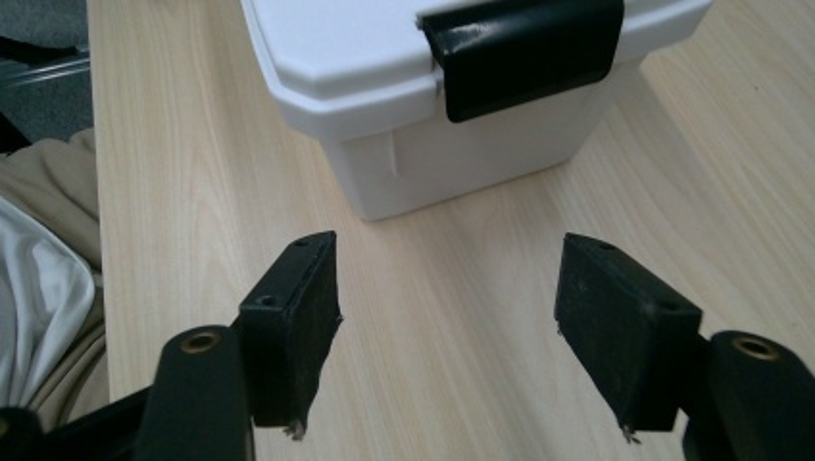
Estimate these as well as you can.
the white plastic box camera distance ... 0.137 metres.
